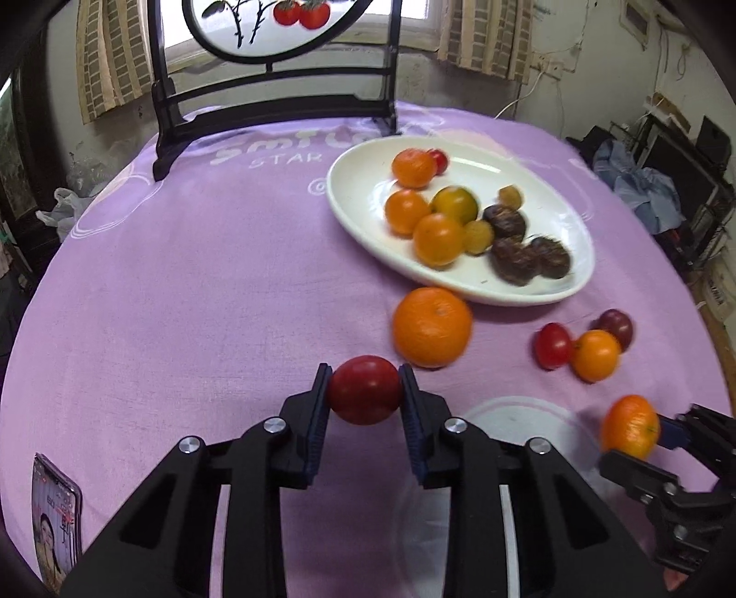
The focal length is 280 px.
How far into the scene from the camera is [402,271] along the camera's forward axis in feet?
0.569

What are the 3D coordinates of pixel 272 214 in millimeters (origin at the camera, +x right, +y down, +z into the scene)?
(-82, -80, 237)

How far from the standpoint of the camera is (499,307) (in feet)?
0.625

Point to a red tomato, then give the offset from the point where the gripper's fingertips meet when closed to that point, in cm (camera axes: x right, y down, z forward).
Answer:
(365, 390), offset (0.1, -0.3, -3.0)

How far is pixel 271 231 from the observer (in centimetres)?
22.4

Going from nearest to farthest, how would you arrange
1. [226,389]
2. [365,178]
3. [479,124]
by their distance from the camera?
[226,389]
[365,178]
[479,124]

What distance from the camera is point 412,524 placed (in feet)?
0.356

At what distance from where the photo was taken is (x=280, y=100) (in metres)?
0.322

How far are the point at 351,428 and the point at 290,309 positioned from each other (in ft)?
0.279

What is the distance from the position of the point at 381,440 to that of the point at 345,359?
5.1 centimetres

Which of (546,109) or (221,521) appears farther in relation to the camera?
(546,109)

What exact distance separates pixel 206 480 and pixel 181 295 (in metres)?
0.163

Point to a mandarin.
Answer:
(629,427)

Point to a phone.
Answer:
(55, 511)

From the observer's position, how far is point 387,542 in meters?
0.102

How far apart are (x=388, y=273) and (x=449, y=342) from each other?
0.079m

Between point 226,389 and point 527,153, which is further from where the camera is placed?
point 527,153

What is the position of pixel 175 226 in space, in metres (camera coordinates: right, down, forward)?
(-0.184, -0.075, 0.224)

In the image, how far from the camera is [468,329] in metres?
0.145

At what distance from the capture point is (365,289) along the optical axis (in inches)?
7.60
